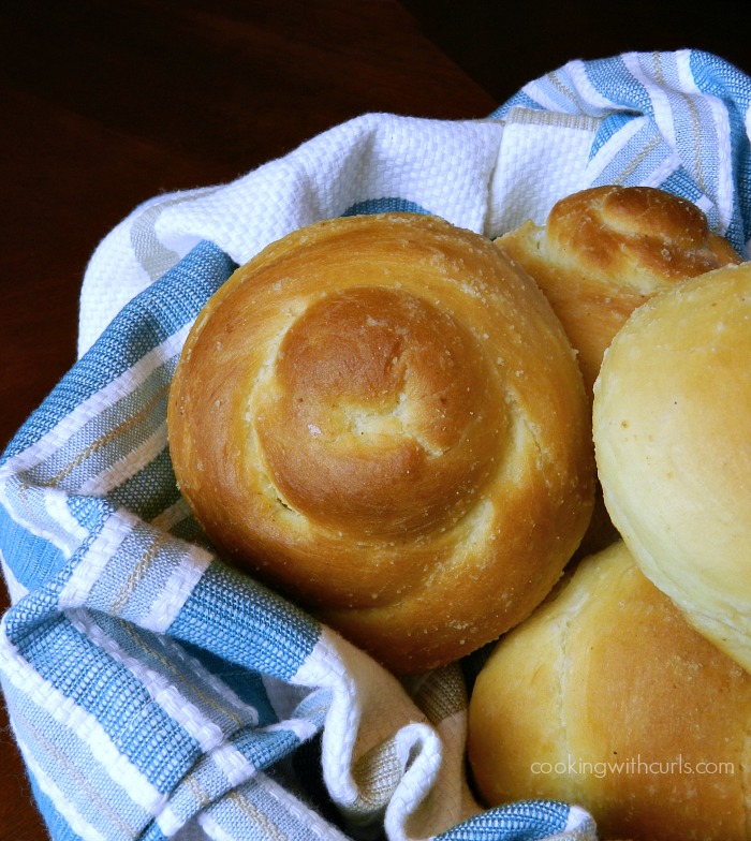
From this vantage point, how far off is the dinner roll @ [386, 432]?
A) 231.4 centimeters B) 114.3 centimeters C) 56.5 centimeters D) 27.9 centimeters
D)

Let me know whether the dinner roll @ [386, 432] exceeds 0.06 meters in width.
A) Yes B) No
A)

